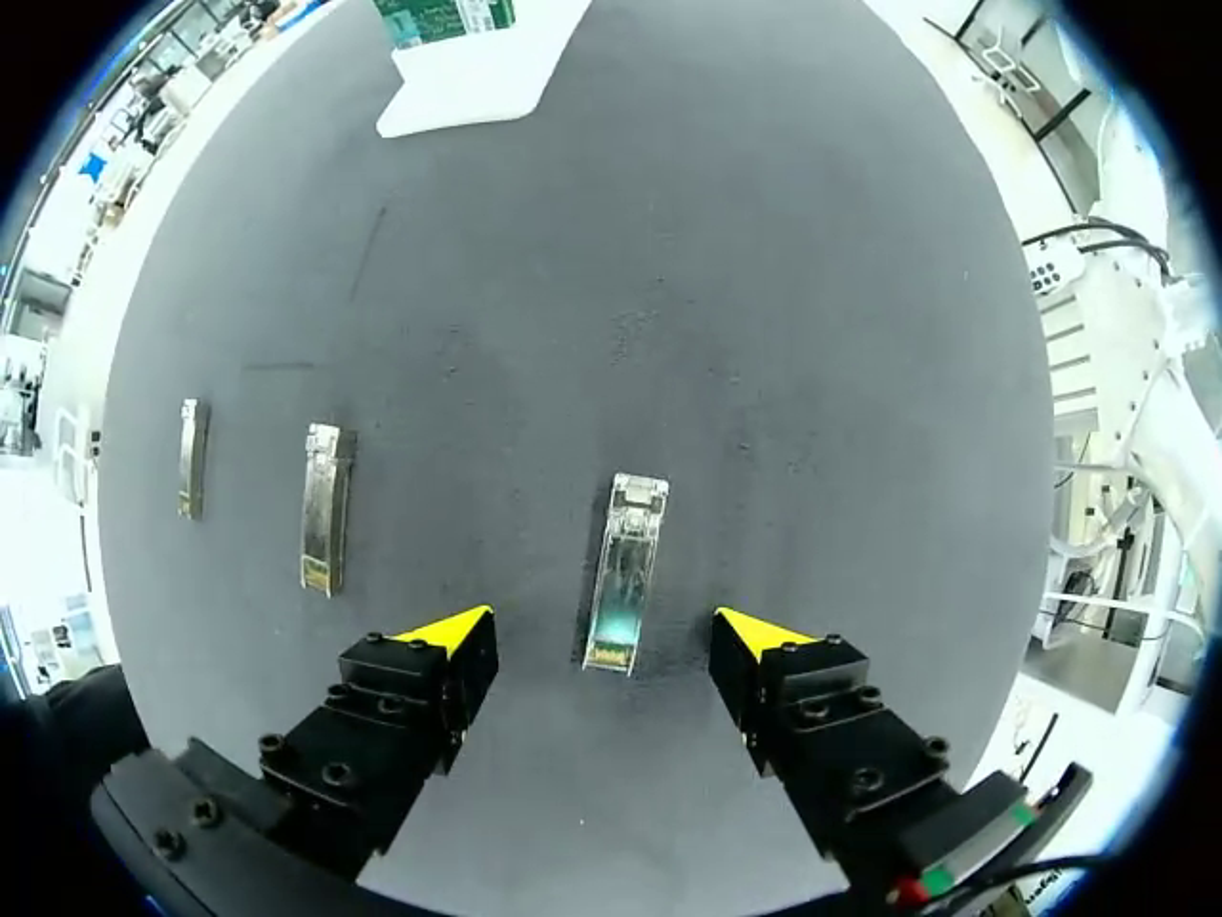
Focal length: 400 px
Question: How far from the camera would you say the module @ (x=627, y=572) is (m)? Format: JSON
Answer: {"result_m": 0.111}

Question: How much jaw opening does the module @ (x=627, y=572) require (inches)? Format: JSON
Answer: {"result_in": 0.6}

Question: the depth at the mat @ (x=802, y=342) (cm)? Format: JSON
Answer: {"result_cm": 11.5}

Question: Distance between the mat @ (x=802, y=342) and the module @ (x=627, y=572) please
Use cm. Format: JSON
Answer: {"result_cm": 9.0}

